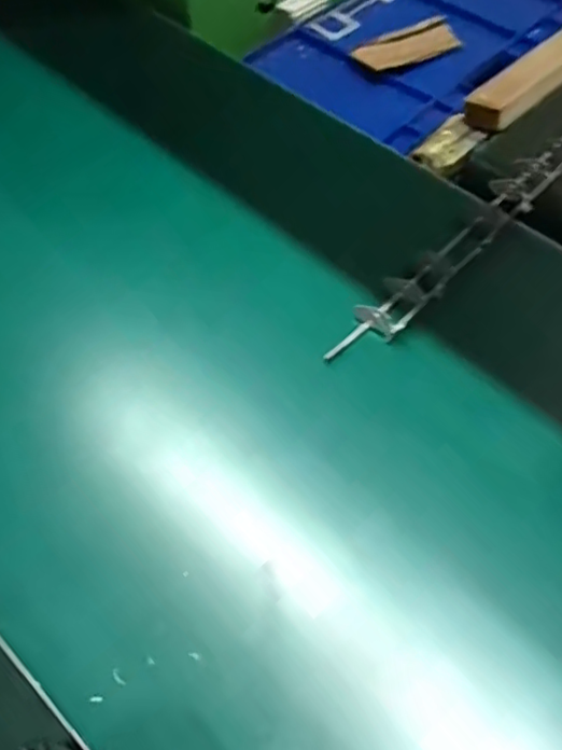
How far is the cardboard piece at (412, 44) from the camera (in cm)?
99.3
